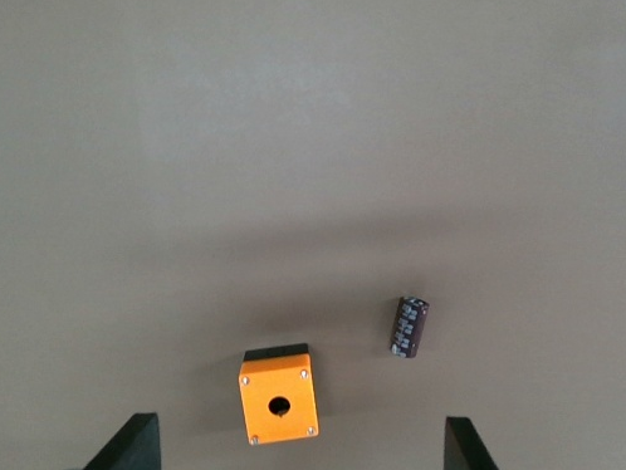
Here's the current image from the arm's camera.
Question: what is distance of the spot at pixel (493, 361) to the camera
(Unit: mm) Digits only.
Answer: 556

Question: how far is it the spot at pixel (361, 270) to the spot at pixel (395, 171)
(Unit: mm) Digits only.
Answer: 113

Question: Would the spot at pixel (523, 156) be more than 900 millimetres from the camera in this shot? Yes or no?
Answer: No

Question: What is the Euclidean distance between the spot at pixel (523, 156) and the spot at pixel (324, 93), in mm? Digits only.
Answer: 224

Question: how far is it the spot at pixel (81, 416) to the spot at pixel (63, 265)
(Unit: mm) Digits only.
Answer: 172

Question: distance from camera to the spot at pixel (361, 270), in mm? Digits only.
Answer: 530

